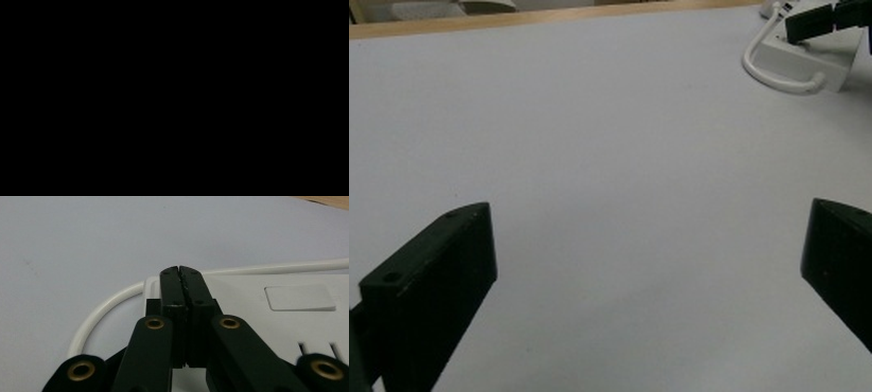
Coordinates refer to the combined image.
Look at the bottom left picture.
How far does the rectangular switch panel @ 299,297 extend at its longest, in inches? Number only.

1.2

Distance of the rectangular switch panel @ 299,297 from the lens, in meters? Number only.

0.111

